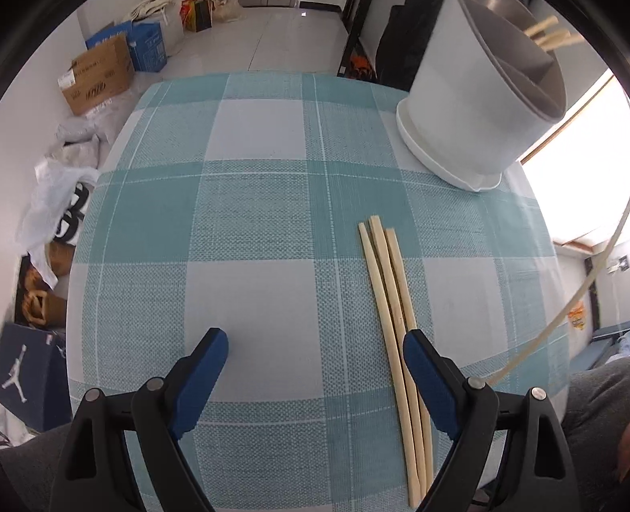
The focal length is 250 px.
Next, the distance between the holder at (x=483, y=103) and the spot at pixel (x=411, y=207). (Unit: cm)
9.1 centimeters
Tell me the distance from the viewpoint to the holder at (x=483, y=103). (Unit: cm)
10.2 centimeters
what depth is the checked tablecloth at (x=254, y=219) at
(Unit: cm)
13.9 centimeters
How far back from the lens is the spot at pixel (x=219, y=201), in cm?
14.0 centimeters
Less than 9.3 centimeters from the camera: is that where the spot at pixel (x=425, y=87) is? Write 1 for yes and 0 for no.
0
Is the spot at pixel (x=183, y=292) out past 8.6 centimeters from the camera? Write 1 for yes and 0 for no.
1
